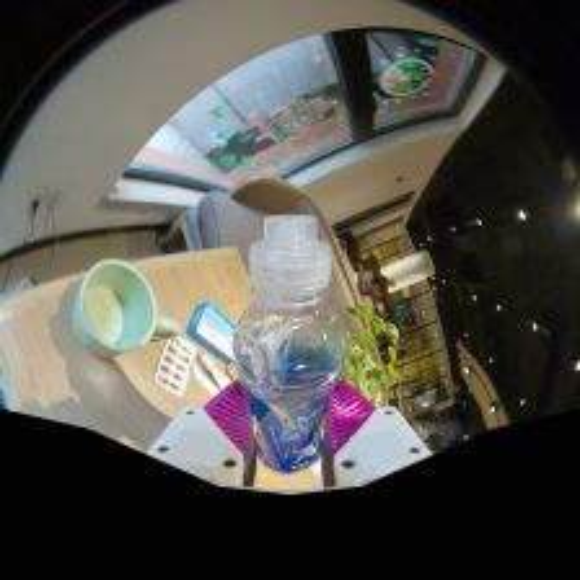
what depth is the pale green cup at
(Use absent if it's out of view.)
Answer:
232 mm
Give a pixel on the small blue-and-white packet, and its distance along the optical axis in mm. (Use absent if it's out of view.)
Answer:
(213, 330), 381 mm
